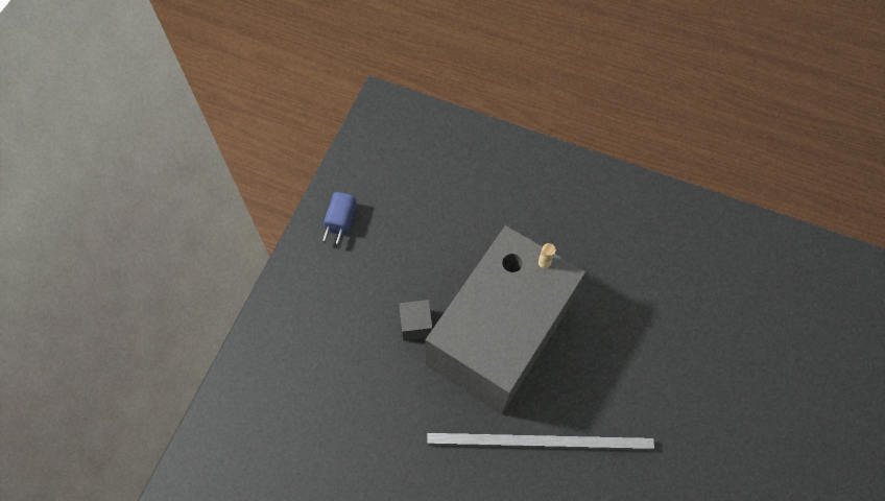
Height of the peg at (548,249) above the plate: 0.026 meters
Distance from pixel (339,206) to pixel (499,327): 0.205 meters
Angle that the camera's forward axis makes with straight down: 25°
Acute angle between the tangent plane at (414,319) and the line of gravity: 90°
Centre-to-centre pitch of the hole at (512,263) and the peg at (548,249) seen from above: 0.027 meters
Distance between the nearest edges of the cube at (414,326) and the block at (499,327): 0.010 meters
